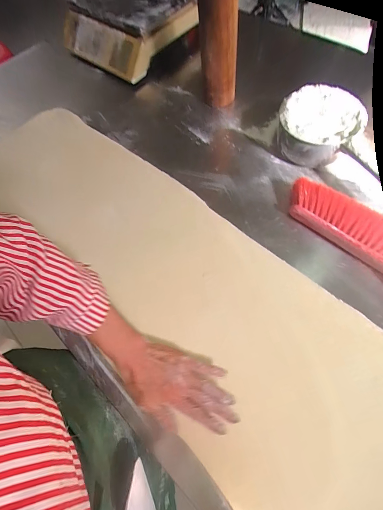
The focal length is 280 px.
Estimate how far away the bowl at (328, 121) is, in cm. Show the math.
Edge pixels: (278, 125), (366, 125)
Real size: about 18.8 cm
Size in the image = 366 - 278 = 88 px
Depth = focal length * real size / size in the image = 280 * 18.8 / 88 = 59.8 cm
